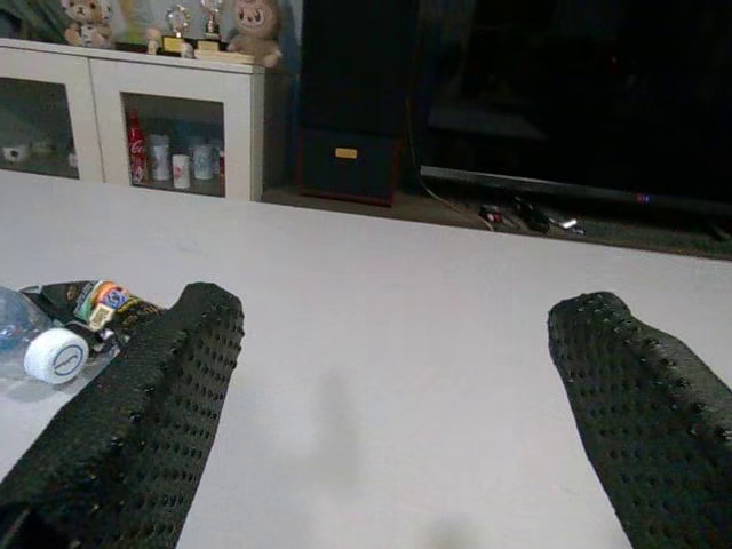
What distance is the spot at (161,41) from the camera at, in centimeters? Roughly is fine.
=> 118 cm from the camera.
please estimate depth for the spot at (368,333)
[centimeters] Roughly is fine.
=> Roughly 36 cm from the viewpoint.
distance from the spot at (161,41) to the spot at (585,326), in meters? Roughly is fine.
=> Looks like 1.36 m.
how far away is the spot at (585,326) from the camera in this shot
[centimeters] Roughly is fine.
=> Looks like 9 cm.
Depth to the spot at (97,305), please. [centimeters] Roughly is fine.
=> That's 30 cm.
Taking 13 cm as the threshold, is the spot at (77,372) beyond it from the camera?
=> yes
